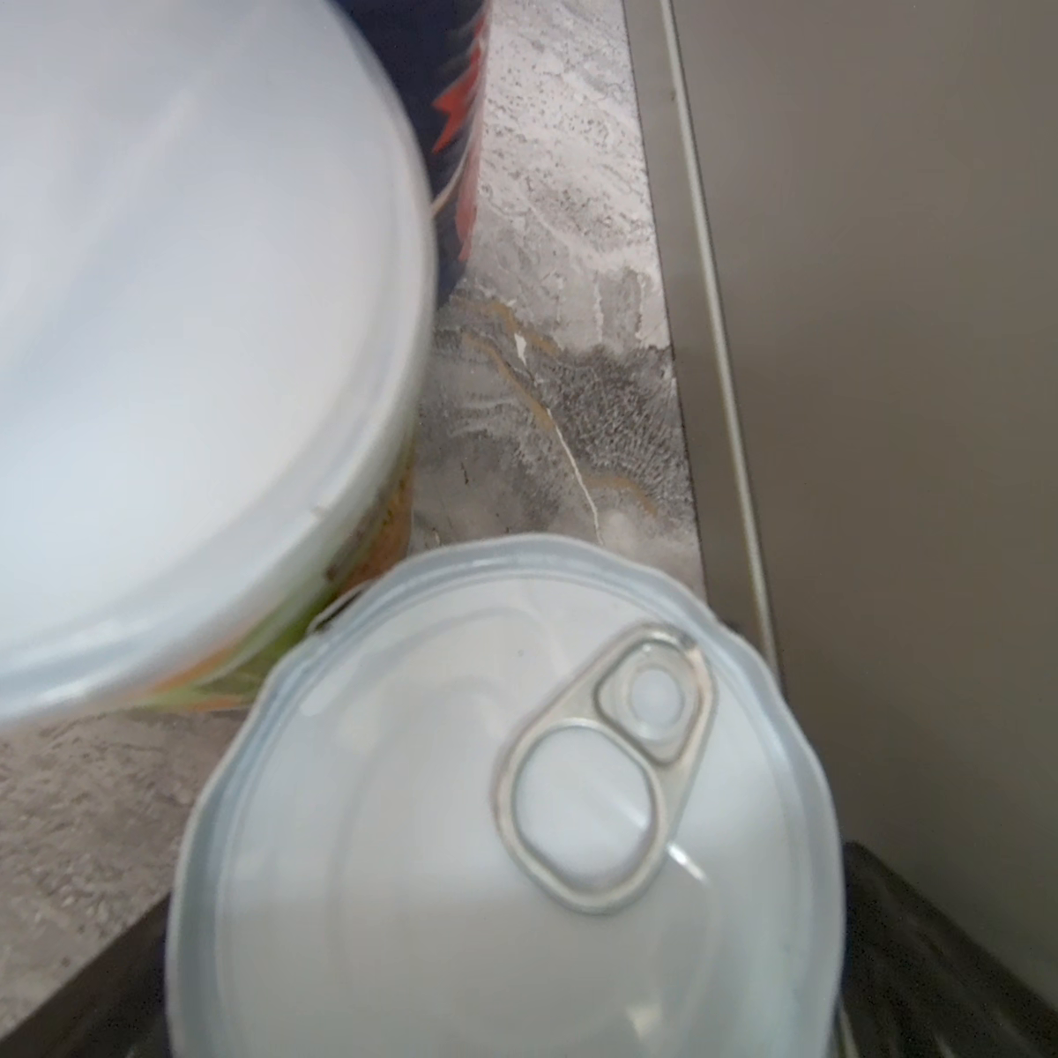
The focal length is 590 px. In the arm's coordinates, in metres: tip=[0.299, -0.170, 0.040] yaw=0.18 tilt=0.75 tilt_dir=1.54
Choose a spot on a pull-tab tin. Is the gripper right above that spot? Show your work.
Pull-tab tin: at (509, 805)
Spot straight below the gripper: (528, 890)
Error right in the image ≈ -0.009 m
Error up in the image ≈ 0.016 m
Image right, in the arm's axes = (cos(yaw), sin(yaw)) = (cos(0.18), sin(0.18)) = (0.984, 0.179)
Image up, in the arm's axes = (-sin(yaw), cos(yaw)) = (-0.179, 0.984)
Move = error right * image right + error up * image up = -0.009 * (0.984, 0.179) + 0.016 * (-0.179, 0.984) = (-0.012, 0.014) m
New position = tip + move = (0.299, -0.170) + (-0.012, 0.014) = (0.287, -0.156) m
Length of the move = sqrt((-0.012)^2 + 0.014^2) = 0.018 m
Lined up (within 0.02 m)? 0.018 < 0.02, so yes
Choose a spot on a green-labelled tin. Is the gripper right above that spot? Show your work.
Green-labelled tin: at (24, 367)
Spot straight below the gripper: (528, 890)
Error right in the image ≈ -0.050 m
Error up in the image ≈ 0.048 m
Image right, in the arm's axes = (cos(yaw), sin(yaw)) = (cos(0.18), sin(0.18)) = (0.984, 0.179)
Image up, in the arm's axes = (-sin(yaw), cos(yaw)) = (-0.179, 0.984)
Move = error right * image right + error up * image up = -0.050 * (0.984, 0.179) + 0.048 * (-0.179, 0.984) = (-0.058, 0.038) m
New position = tip + move = (0.299, -0.170) + (-0.058, 0.038) = (0.241, -0.132) m
Length of the move = sqrt((-0.058)^2 + 0.038^2) = 0.069 m
Lined up (within 0.02 m)? 0.069 >= 0.02, so no
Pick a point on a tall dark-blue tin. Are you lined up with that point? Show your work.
Tall dark-blue tin: at (460, 137)
Spot straight below the gripper: (528, 890)
Error right in the image ≈ -0.017 m
Error up in the image ≈ 0.115 m
Image right, in the arm's axes = (cos(yaw), sin(yaw)) = (cos(0.18), sin(0.18)) = (0.984, 0.179)
Image up, in the arm's axes = (-sin(yaw), cos(yaw)) = (-0.179, 0.984)
Move = error right * image right + error up * image up = -0.017 * (0.984, 0.179) + 0.115 * (-0.179, 0.984) = (-0.037, 0.110) m
New position = tip + move = (0.299, -0.170) + (-0.037, 0.110) = (0.262, -0.060) m
Length of the move = sqrt((-0.037)^2 + 0.110^2) = 0.116 m
Lined up (within 0.02 m)? 0.116 >= 0.02, so no
